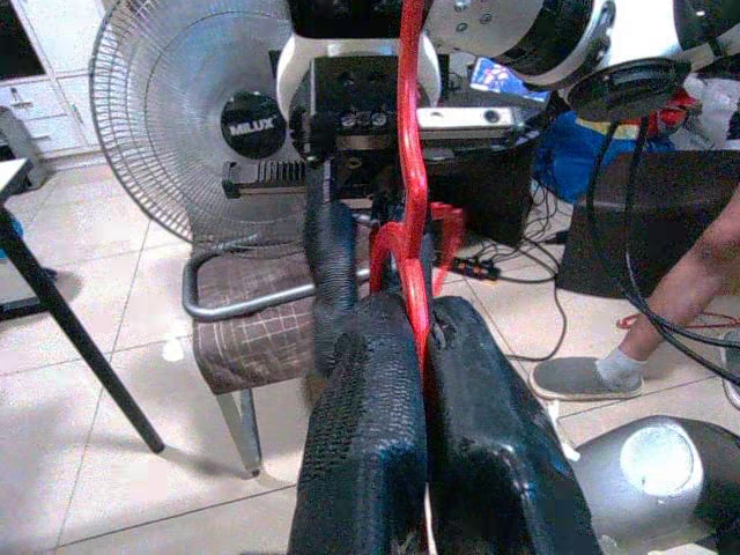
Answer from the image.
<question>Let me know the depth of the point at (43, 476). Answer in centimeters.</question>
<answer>That's 101.8 centimeters.</answer>
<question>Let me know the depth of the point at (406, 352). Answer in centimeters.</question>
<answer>That's 7.0 centimeters.</answer>
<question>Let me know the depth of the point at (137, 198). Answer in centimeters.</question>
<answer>That's 73.6 centimeters.</answer>
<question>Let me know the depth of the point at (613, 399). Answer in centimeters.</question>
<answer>That's 113.3 centimeters.</answer>
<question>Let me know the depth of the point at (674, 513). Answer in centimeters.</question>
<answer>That's 30.2 centimeters.</answer>
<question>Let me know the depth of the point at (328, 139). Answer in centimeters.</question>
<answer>That's 17.2 centimeters.</answer>
